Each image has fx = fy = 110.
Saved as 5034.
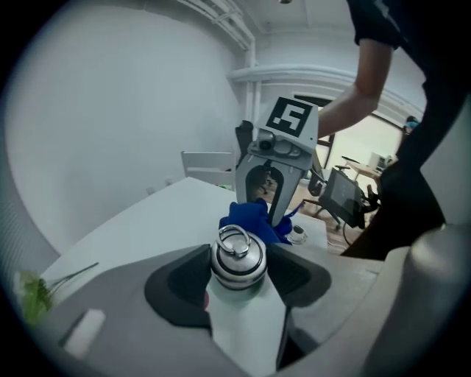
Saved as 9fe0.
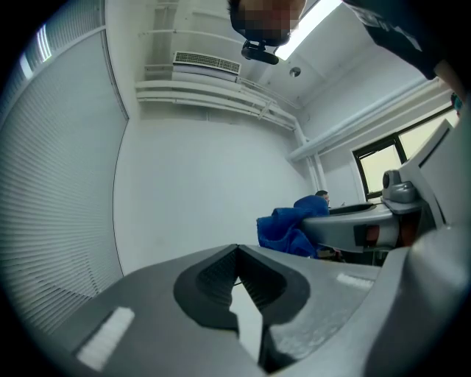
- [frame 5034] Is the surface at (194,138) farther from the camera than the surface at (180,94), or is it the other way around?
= surface at (194,138)
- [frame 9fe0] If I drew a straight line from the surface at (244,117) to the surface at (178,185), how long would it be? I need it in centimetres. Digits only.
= 170.5
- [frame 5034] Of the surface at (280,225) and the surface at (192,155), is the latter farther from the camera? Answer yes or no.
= Yes.
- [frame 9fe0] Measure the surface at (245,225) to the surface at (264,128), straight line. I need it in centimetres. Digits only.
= 185.5
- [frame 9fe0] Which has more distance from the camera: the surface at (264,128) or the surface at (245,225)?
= surface at (264,128)
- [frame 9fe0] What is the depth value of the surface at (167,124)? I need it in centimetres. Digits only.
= 132.9
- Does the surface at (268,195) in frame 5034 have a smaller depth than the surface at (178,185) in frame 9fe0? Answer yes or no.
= No.
